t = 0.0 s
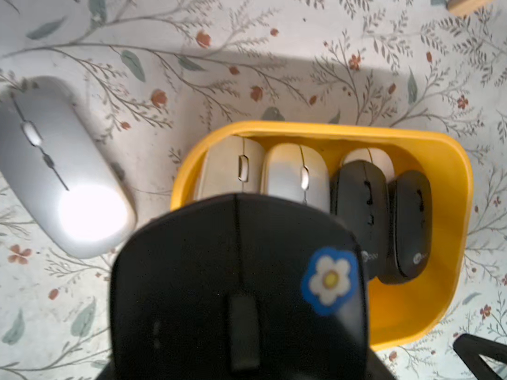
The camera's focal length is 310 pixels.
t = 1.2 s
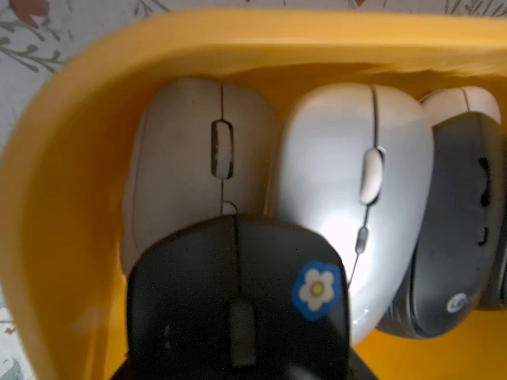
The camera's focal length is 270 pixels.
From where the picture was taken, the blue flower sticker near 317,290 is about 6.2 cm away.
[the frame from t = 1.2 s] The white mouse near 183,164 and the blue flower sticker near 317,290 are 5.0 cm apart.
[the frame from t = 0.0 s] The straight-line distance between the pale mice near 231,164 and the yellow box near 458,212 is 19.4 cm.
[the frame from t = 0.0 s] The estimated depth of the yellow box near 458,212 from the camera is 26.7 cm.
